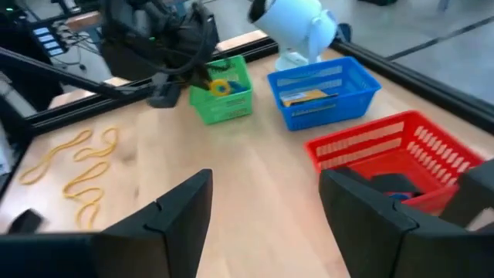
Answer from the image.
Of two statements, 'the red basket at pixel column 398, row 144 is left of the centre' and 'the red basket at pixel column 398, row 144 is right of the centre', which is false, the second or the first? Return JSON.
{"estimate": "the first"}
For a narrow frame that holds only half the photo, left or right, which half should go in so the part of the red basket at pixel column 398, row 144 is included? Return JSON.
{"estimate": "right"}
